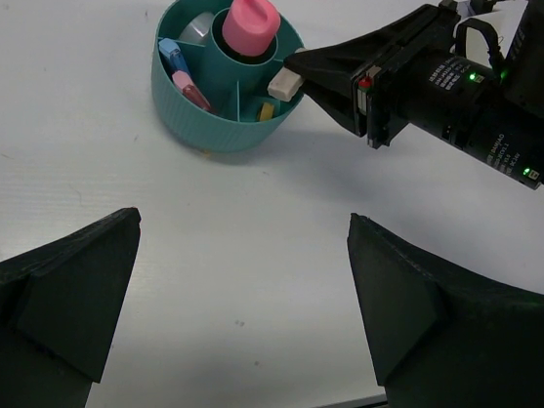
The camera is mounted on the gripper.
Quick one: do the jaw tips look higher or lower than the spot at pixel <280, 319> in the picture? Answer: higher
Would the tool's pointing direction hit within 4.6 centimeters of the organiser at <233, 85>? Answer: no
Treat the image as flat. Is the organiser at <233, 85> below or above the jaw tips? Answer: above
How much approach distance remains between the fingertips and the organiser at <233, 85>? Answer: approx. 0.205 meters
